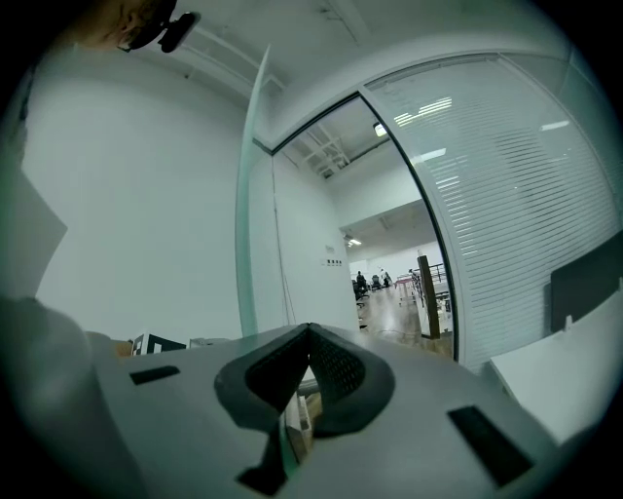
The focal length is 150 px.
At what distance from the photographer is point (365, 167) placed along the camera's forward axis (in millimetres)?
2557

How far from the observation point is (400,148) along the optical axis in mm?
559

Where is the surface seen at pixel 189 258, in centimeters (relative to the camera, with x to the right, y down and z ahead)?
(-73.9, 5.1, 74.6)

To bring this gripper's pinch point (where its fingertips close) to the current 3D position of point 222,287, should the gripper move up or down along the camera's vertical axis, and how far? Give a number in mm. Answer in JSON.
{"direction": "down", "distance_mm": 188}

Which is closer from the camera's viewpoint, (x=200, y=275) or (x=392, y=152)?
(x=200, y=275)

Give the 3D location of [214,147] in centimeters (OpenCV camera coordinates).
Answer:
(-85.8, -91.7, 101.5)

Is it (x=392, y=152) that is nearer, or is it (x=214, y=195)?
(x=214, y=195)

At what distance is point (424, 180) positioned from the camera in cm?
49.4

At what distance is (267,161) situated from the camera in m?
1.192

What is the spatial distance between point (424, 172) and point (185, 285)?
1.347 m

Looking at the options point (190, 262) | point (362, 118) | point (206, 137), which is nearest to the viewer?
point (190, 262)

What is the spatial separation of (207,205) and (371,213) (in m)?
2.467

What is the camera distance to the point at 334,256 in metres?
2.273

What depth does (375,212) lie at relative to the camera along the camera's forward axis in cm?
247.1

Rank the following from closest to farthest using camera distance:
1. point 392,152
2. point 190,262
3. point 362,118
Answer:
point 190,262, point 362,118, point 392,152

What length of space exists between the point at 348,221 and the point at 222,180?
2.257 metres

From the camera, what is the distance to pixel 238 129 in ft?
4.184

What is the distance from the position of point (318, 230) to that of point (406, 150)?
1.561 meters

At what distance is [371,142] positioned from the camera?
2.293 meters

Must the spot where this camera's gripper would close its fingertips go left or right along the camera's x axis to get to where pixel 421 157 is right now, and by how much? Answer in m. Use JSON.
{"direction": "right", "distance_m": 0.502}

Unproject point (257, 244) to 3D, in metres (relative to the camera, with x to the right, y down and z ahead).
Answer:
(-0.407, -0.047, 1.084)

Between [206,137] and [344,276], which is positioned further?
[344,276]

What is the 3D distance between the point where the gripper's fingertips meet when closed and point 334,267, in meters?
2.113

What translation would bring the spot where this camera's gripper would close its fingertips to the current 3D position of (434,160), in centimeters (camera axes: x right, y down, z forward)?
(55.0, -44.7, 36.3)

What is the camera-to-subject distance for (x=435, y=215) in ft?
1.530

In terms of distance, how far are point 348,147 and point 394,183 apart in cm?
108.9

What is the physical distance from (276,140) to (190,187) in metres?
0.832
